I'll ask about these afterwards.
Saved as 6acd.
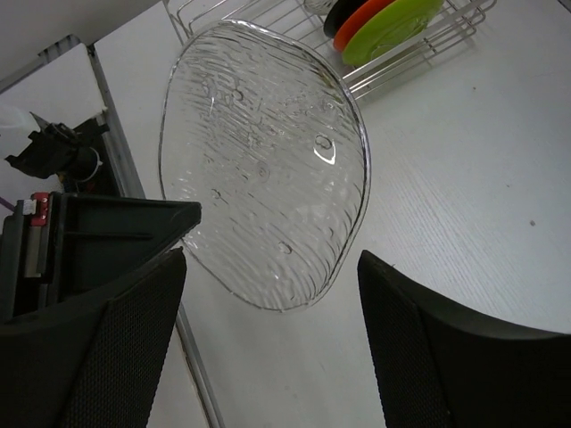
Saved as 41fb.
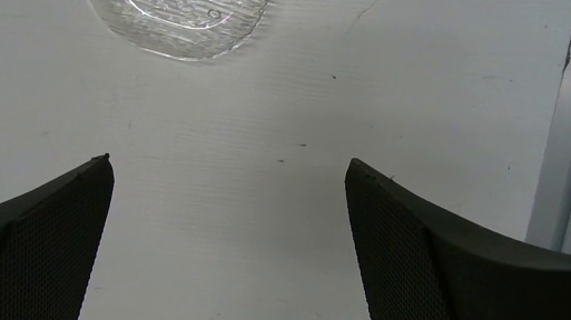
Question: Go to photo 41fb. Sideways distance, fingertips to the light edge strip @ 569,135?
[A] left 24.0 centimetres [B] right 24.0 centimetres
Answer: [B]

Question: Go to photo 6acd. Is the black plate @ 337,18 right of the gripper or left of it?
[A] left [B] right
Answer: [B]

